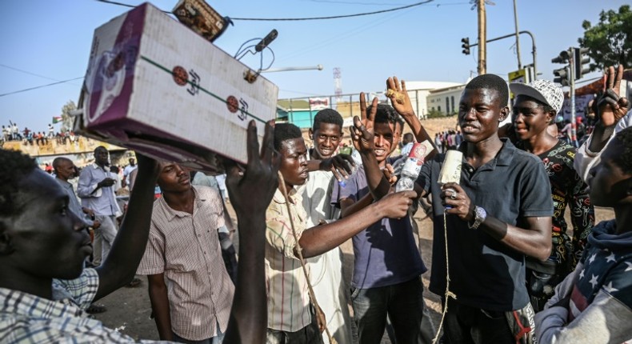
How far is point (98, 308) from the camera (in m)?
5.363
